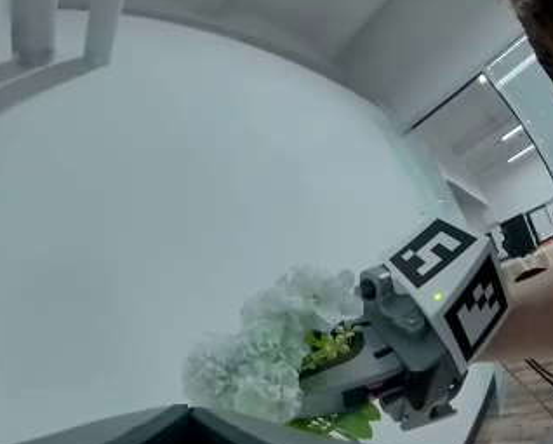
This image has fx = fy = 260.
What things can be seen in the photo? There are white flowers with green leaves, a gray gripper device with black-and-white square markers, part of a person's arm, a large white surface, and a glass-panelled room behind.
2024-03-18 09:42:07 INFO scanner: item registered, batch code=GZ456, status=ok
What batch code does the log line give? The log line gives the batch code GZ456.
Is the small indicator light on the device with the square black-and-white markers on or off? The small indicator light is on, glowing yellow-green.
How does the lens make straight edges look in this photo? Curved, as with a wide-angle lens.
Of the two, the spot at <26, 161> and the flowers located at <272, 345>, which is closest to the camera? The flowers located at <272, 345>
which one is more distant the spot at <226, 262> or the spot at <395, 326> The spot at <226, 262>
